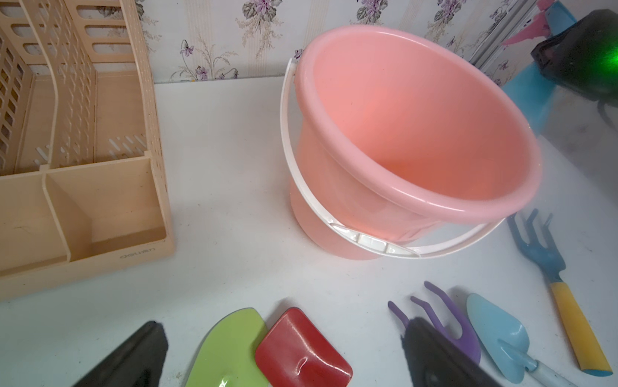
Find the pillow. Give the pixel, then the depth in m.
The camera can't see the pillow from here.
Point to the lime spade.
(223, 366)
Could you estimate how far the spot at pixel (391, 355) is from the camera? Reply in plain English.
I'd say 0.289 metres.
I'd like the distance from the camera to the spot at pixel (57, 173). Reply in plain English.
I'd say 0.195 metres.
